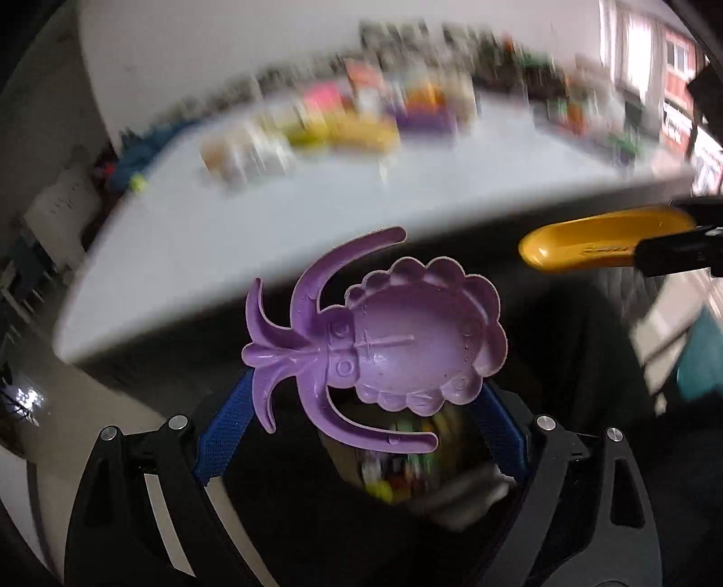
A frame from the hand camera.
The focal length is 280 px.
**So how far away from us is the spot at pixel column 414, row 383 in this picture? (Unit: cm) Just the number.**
9.1

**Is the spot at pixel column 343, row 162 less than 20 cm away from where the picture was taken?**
no

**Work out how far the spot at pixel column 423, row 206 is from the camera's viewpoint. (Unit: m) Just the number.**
0.191

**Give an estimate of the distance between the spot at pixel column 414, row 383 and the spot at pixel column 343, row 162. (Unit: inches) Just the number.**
9.2

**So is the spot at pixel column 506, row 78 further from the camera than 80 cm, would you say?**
no

